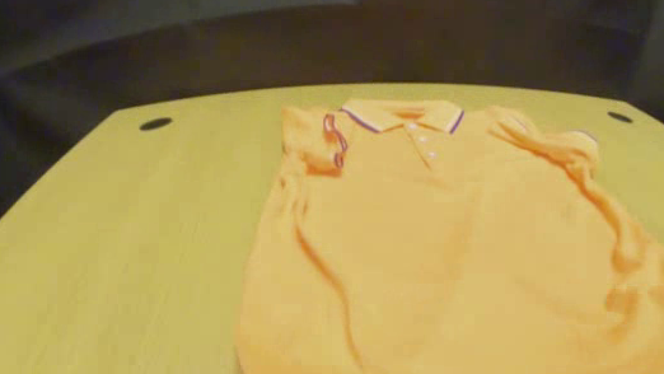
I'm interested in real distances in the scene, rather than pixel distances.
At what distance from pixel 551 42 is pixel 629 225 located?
586mm

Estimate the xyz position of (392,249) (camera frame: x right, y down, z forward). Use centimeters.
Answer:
(4.8, 5.6, 31.6)

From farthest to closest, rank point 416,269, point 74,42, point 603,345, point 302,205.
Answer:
1. point 74,42
2. point 302,205
3. point 416,269
4. point 603,345

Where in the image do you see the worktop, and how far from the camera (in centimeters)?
(68, 355), 22.1 centimeters

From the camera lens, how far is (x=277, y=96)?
751 mm

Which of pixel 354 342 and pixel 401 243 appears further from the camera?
pixel 401 243

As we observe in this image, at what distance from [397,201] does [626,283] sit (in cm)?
22.5

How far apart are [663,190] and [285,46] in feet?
2.27

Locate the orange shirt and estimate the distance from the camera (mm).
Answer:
[449, 291], 268 mm

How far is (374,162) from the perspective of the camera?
1.543 ft

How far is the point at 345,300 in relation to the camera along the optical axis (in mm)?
263

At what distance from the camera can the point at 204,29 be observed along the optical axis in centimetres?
72.8

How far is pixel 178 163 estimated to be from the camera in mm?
508

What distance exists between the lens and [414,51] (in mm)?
758

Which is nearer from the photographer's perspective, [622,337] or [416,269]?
[622,337]

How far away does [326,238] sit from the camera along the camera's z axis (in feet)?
1.08

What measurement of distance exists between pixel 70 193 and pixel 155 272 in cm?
26.1

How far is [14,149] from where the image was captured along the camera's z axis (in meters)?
0.80

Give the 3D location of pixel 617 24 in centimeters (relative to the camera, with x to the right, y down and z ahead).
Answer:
(62.5, -45.7, 67.8)
